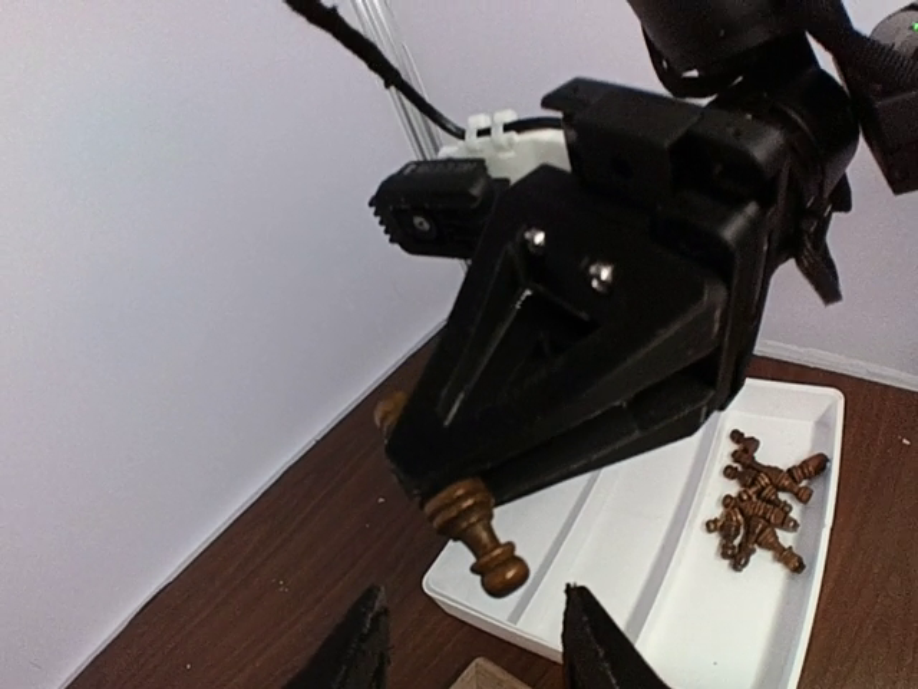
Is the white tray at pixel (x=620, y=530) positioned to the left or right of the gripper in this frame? right
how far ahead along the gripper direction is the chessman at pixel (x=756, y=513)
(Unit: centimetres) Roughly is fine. 17 centimetres
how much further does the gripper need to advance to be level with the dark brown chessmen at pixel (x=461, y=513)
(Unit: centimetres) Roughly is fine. 2 centimetres
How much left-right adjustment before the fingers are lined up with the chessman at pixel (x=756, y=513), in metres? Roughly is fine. right: 0.21 metres
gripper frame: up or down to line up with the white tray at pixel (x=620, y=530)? down
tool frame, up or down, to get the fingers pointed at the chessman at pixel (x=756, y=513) down
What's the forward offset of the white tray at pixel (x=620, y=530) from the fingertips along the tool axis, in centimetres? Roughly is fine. 21 centimetres
